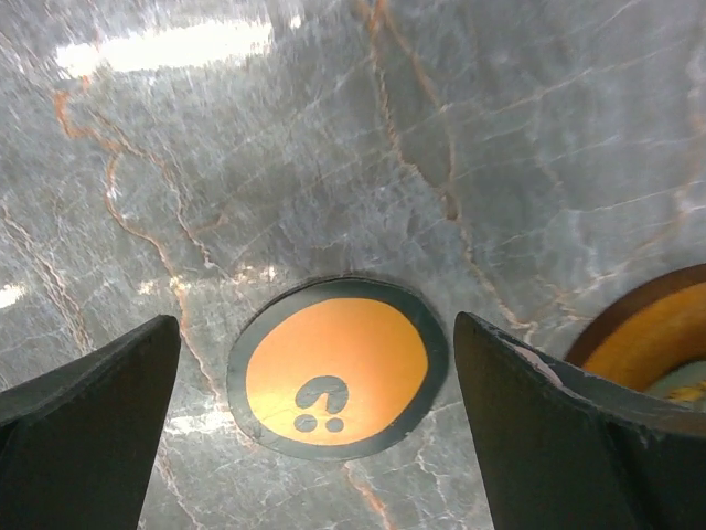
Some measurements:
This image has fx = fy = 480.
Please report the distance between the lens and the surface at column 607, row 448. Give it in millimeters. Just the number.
73
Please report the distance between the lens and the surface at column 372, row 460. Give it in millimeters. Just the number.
209
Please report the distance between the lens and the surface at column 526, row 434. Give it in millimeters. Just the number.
100
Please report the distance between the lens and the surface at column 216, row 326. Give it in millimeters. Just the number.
177
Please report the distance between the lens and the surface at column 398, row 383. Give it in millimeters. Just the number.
193
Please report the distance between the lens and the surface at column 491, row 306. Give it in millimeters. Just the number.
182
